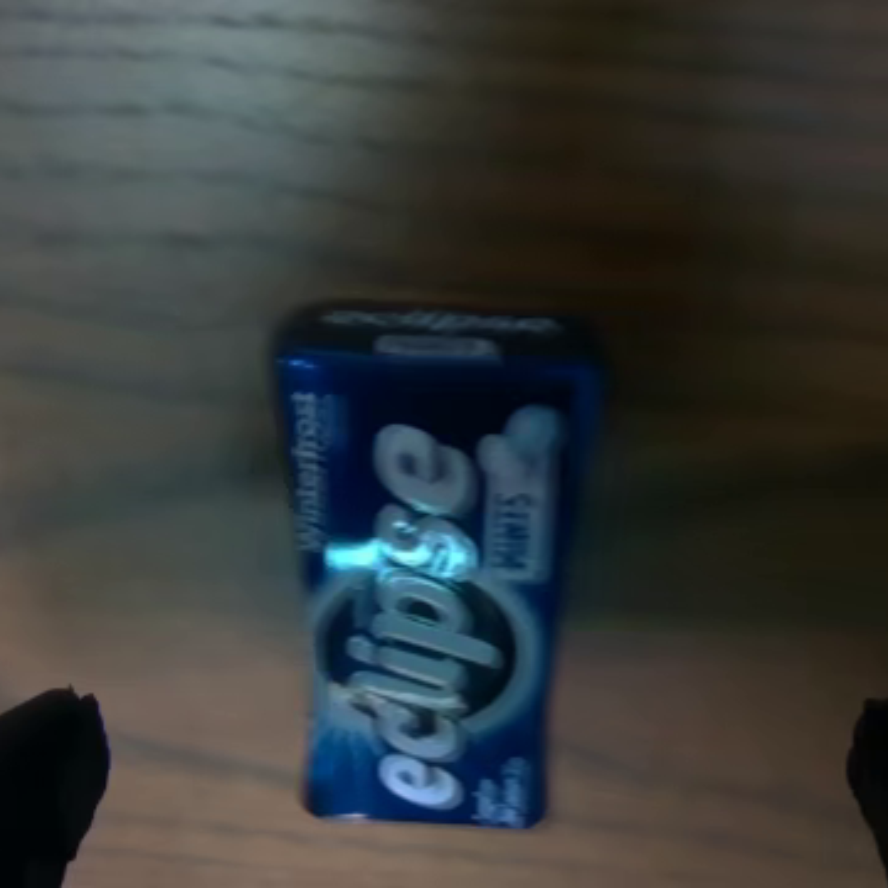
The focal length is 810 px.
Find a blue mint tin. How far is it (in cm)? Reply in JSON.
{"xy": [437, 398], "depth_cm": 9.1}
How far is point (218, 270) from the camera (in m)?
0.109
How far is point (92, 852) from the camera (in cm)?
15.6
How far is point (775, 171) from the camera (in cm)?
10.3
